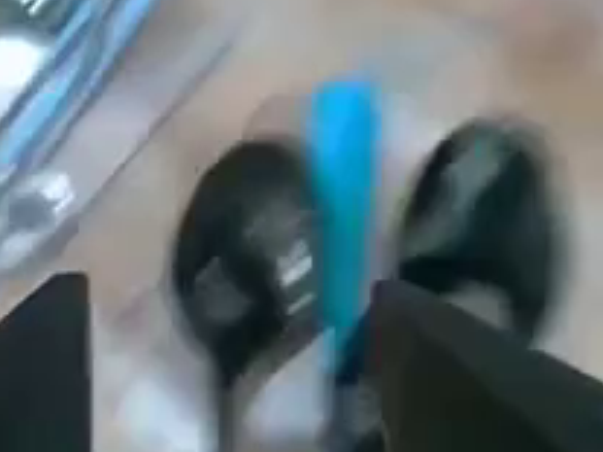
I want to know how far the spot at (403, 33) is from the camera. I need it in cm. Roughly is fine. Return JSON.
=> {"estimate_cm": 27}
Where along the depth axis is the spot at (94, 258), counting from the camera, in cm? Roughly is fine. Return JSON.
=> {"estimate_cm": 27}
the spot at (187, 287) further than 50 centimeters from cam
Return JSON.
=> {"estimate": false}
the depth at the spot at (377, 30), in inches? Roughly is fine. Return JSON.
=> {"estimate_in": 11}
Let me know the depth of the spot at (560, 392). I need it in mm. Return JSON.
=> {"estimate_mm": 81}
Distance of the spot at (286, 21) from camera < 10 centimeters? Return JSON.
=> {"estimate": false}
